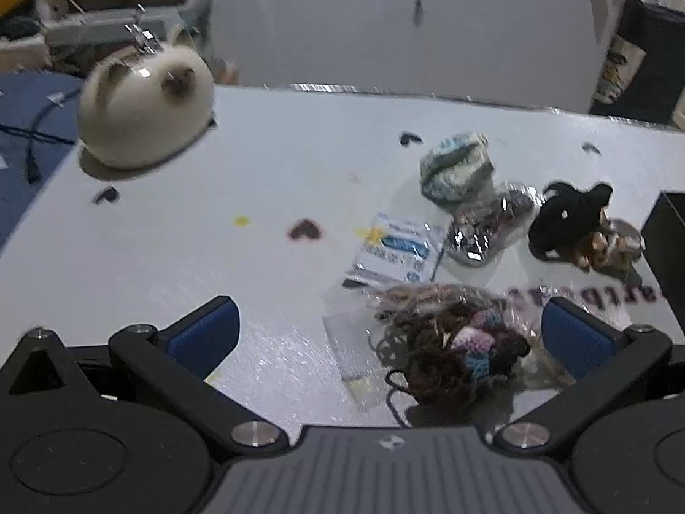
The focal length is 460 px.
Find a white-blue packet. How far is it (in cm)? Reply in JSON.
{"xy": [395, 247], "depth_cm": 40.0}
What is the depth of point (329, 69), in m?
1.247
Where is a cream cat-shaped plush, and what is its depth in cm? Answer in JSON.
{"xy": [143, 109], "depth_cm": 42.2}
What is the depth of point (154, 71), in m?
0.431
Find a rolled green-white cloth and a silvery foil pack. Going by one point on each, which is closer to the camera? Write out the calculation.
Rolled green-white cloth: at (456, 167), depth ~ 46.0 cm
Silvery foil pack: at (487, 228), depth ~ 41.4 cm
Compare the depths: 41.4 < 46.0
Closer to the camera: silvery foil pack
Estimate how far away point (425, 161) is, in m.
0.471
